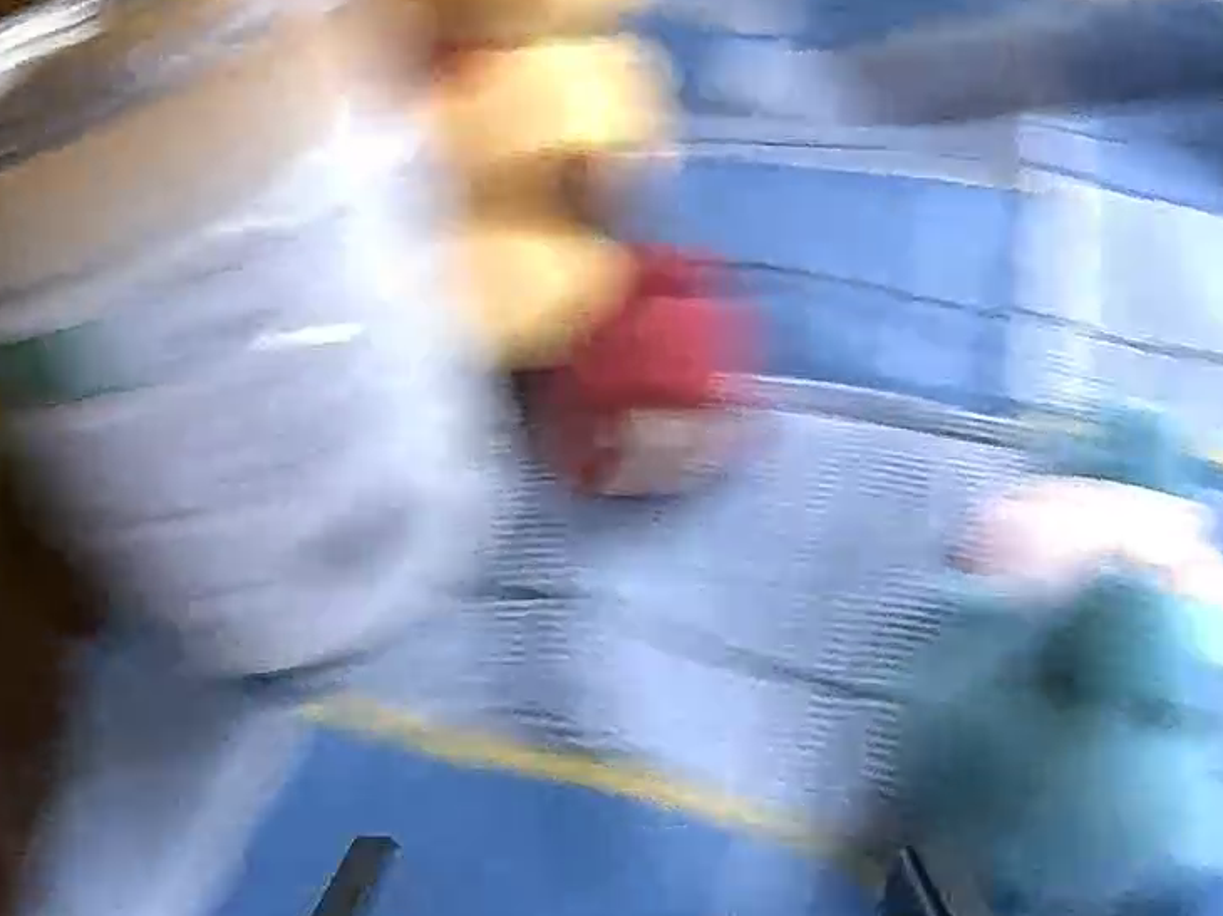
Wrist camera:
In the real world, how wide is the small red plush at pixel (639, 414) in cm? 7.0 cm
Which one is more in the foreground, the blue plush toy or the small red plush at pixel (639, 414)? the blue plush toy
What's the 3D distance the small red plush at pixel (639, 414) to the blue plush toy at pixel (1086, 685) in cm? 14.4 cm
